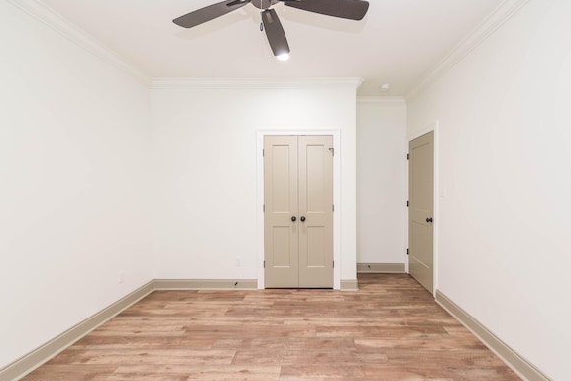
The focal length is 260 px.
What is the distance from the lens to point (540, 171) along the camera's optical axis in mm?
1707

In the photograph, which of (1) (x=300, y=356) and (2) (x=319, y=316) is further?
(2) (x=319, y=316)

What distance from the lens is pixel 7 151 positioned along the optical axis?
74.9 inches

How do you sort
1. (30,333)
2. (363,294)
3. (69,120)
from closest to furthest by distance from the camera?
(30,333), (69,120), (363,294)

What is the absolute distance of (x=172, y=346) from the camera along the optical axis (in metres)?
2.29

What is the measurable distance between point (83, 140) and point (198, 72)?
1.49m

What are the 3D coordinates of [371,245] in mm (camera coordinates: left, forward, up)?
(-1373, 4132, -881)

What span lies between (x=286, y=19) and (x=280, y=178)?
5.98ft

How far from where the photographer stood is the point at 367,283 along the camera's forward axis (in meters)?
3.66

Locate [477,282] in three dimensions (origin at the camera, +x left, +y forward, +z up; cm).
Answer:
(-178, 238, -85)

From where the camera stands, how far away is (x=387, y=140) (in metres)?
4.13

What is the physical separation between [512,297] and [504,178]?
3.02 feet

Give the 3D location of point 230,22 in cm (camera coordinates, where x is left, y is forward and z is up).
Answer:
(47, 227, 144)

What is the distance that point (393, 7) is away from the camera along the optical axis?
6.66 ft

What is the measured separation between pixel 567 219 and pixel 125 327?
366cm

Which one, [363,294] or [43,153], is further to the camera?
[363,294]

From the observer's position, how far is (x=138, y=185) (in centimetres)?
335

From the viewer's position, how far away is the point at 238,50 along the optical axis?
2.73 meters

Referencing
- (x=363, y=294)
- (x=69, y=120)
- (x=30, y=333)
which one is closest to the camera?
(x=30, y=333)

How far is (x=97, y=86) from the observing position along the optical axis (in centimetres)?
271

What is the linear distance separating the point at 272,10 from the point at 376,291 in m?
3.25

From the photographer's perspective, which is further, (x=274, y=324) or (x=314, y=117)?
(x=314, y=117)

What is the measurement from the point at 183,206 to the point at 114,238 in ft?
2.92
